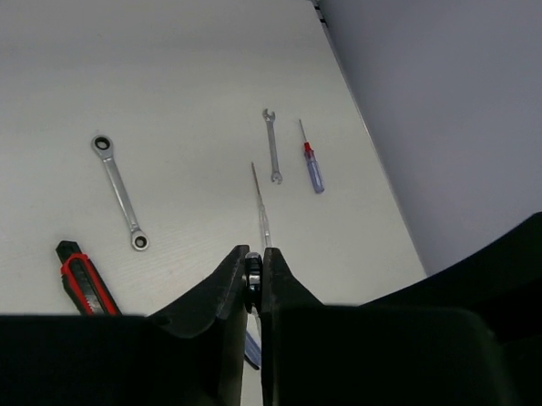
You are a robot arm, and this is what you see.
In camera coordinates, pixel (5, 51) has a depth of 0.372 meters.
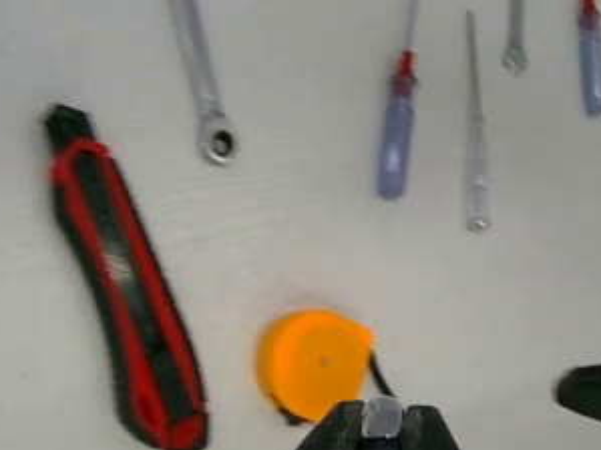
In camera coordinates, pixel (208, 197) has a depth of 0.390 meters.
